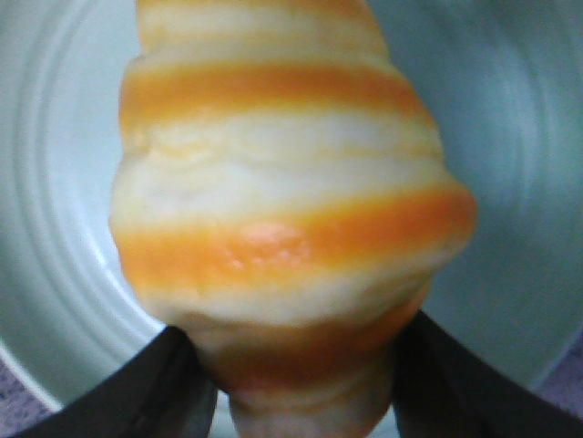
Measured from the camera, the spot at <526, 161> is 13.8 cm away.
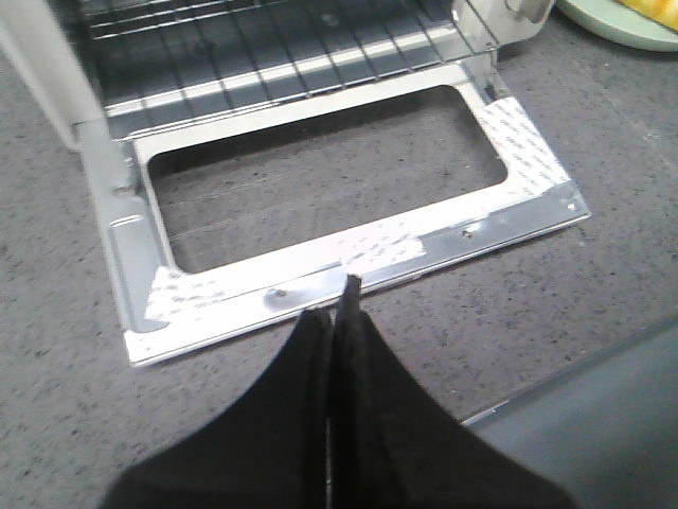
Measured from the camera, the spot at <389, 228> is 31.2 cm away.
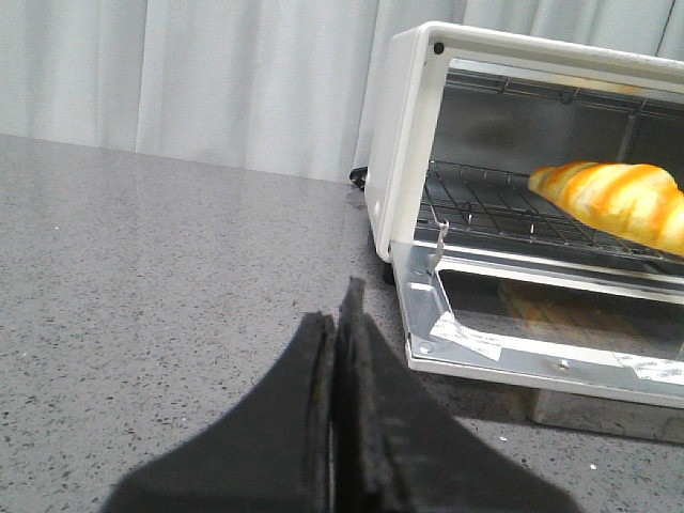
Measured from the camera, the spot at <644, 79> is 35.6 cm away.
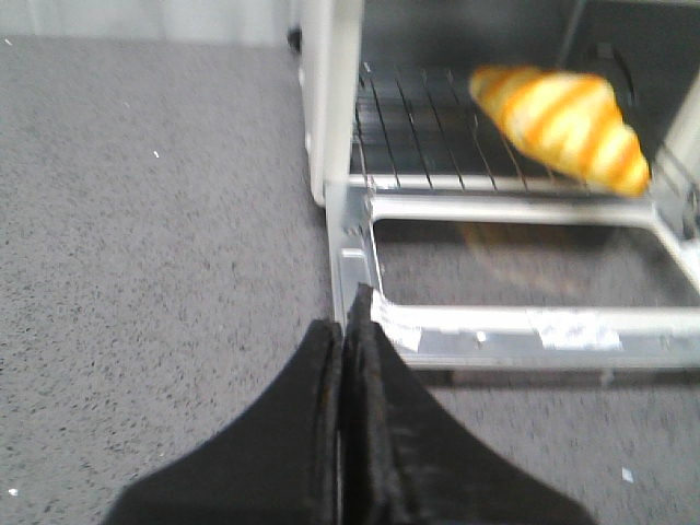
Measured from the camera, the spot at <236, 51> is 68.9 cm away.
